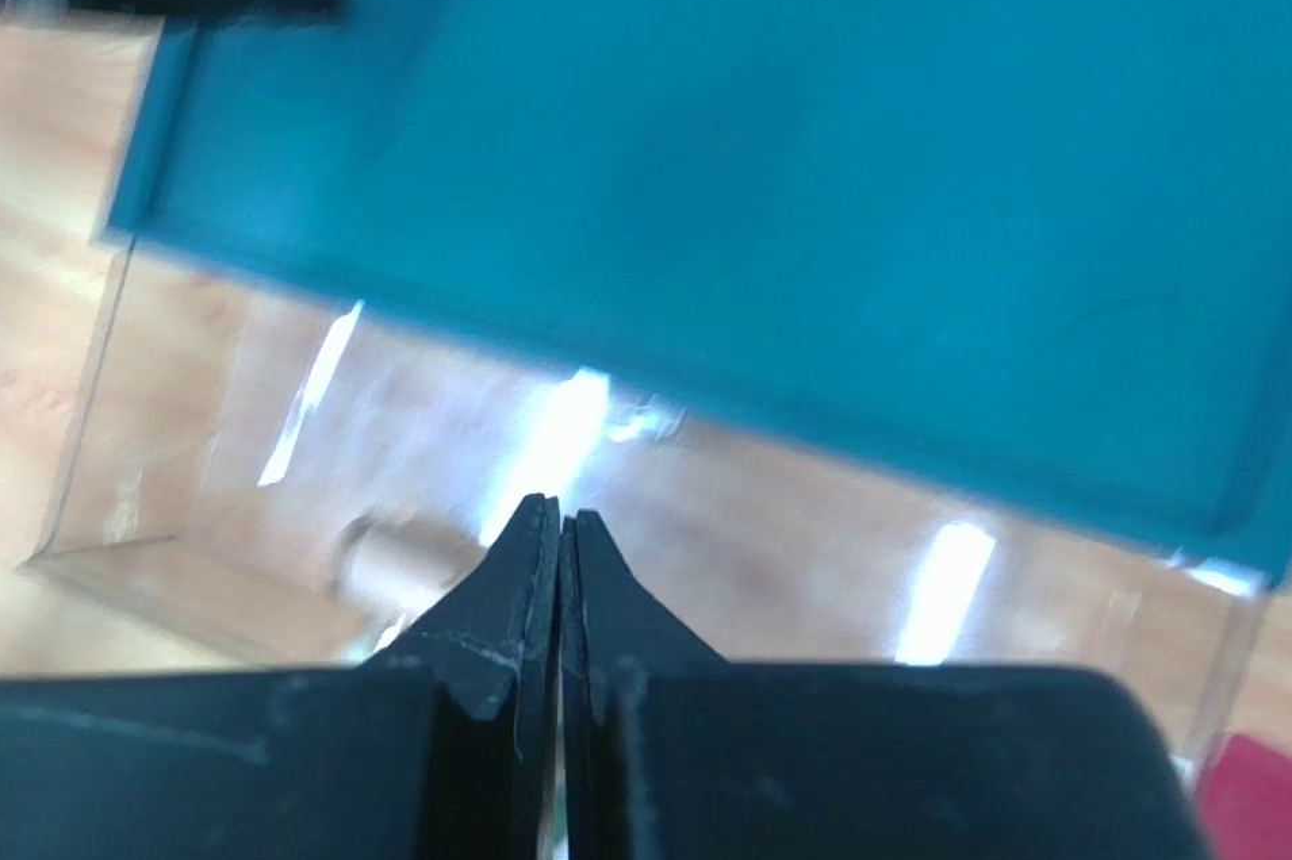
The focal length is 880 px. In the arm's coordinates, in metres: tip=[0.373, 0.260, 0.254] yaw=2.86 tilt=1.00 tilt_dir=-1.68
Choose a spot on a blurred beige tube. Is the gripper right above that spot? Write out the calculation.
Blurred beige tube: pixel (384, 556)
Spot straight below the gripper: (708, 509)
Offset right in the picture ~ -0.122 m
Offset up in the picture ~ -0.018 m
Picture right, in the arm's axes = (cos(yaw), sin(yaw)) = (cos(2.86), sin(2.86)) = (-0.961, 0.278)
Picture up, in the arm's axes = (-sin(yaw), cos(yaw)) = (-0.278, -0.961)
Move = offset right * picture right + offset up * picture up = -0.122 * (-0.961, 0.278) + (-0.018) * (-0.278, -0.961) = (0.122, -0.017) m
New position = tip + move = (0.373, 0.260) + (0.122, -0.017) = (0.495, 0.243) m
Distance to move = sqrt(0.122**2 + (-0.017)**2) = 0.123 m
Lined up (within 0.02 m)? 0.123 >= 0.02, so no
